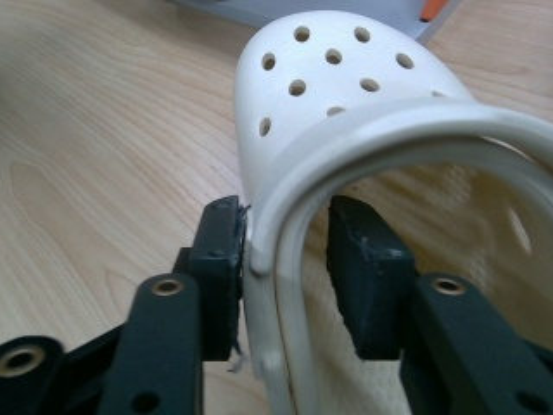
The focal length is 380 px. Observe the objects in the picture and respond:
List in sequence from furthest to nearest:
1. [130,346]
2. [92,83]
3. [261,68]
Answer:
[92,83] > [261,68] > [130,346]

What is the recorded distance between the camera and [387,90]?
116 mm

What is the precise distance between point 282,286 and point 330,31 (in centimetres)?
10.8

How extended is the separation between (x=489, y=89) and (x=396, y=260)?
177 mm

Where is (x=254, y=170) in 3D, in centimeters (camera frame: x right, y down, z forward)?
(-0.7, -1.1, 11.3)

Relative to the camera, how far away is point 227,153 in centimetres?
21.9

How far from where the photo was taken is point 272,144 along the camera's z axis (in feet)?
0.361

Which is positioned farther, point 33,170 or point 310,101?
point 33,170

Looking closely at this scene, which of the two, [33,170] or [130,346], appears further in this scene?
[33,170]

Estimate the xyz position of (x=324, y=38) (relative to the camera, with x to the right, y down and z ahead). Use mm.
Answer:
(18, -64, 144)

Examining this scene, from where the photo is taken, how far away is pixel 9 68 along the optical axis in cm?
31.4

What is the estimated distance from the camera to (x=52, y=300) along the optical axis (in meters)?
0.191

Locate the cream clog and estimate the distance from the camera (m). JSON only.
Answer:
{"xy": [374, 130], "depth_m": 0.077}

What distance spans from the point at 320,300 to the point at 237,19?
217 millimetres

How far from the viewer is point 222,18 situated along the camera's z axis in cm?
28.6

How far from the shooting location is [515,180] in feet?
0.280

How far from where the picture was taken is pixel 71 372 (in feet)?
0.191

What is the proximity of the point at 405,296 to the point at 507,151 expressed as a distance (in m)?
0.038
